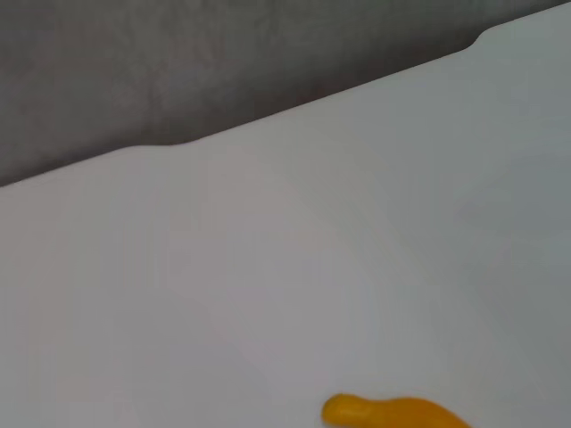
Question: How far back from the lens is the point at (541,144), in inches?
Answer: 17.0 in

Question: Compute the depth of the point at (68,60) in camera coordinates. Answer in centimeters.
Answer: 42.9 cm

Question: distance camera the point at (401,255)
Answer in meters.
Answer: 0.379 m

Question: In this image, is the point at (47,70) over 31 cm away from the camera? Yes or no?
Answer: yes

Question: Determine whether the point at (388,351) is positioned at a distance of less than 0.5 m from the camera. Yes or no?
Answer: yes

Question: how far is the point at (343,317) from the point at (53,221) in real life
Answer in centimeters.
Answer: 24.8 cm

